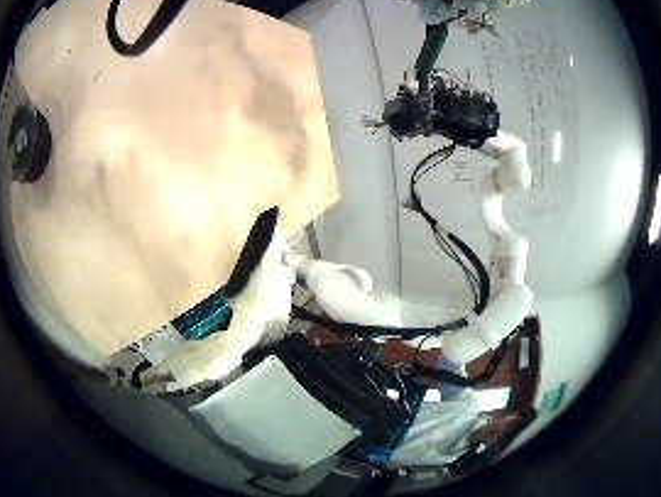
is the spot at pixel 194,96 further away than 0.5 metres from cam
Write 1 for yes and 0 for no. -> 0
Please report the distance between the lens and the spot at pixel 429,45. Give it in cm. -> The depth is 15 centimetres.
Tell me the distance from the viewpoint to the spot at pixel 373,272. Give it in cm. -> 166 centimetres or so.
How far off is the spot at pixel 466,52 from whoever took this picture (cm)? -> Looks like 40 centimetres.
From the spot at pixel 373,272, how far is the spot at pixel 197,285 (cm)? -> Close to 144 centimetres.
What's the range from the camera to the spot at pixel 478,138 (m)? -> Roughly 0.27 metres.
